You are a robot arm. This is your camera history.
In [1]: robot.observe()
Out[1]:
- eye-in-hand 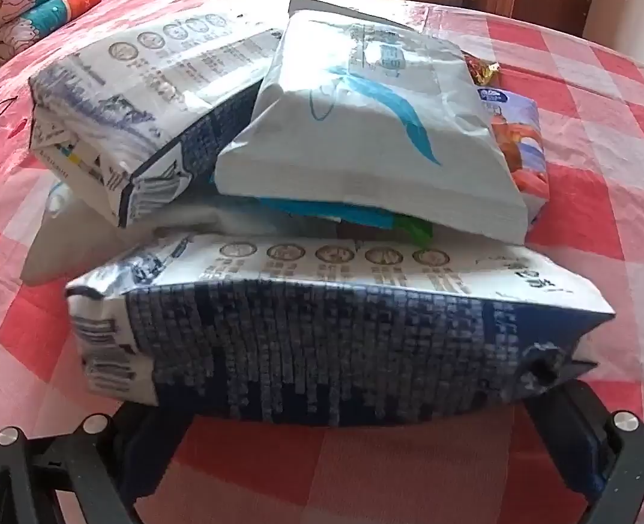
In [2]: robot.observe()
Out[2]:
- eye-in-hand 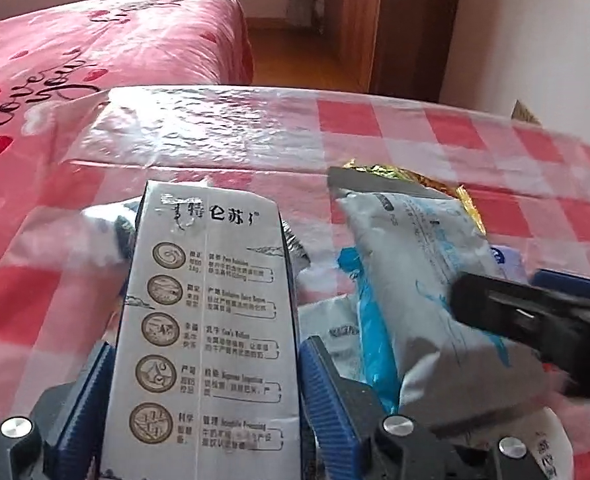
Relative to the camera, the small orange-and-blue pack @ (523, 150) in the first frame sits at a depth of 13.0 cm.
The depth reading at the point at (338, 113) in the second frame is 37.8 cm.
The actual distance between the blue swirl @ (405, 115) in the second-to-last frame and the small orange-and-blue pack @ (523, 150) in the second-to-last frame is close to 6.3 cm.
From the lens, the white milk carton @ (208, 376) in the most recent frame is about 10.0 cm away.
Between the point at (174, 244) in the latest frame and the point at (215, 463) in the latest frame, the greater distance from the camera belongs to the point at (174, 244) in the latest frame.
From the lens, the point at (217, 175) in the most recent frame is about 30.0 cm away.
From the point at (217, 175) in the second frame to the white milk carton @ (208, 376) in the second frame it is 22.0 cm.
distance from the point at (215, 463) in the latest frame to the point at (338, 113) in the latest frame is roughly 34.7 cm
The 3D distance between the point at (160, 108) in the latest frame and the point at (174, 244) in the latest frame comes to 28.0 cm.
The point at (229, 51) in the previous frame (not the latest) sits 12.9 cm from the camera.
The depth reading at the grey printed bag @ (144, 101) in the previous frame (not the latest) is 9.7 cm.
